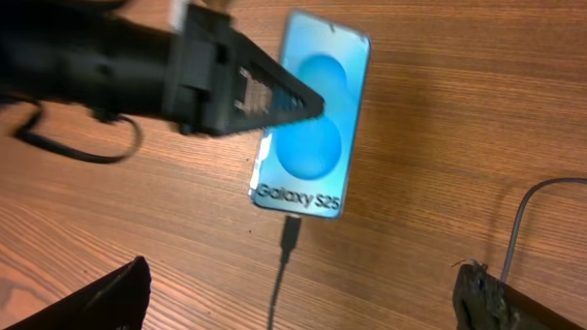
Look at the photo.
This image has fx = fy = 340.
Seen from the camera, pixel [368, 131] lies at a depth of 34.0 centimeters.
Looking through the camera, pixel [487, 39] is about 31.0 centimeters away.
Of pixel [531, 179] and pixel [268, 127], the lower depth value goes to pixel [268, 127].
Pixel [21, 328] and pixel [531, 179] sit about 33.4 centimeters from each other.
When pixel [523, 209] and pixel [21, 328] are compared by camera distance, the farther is pixel [523, 209].
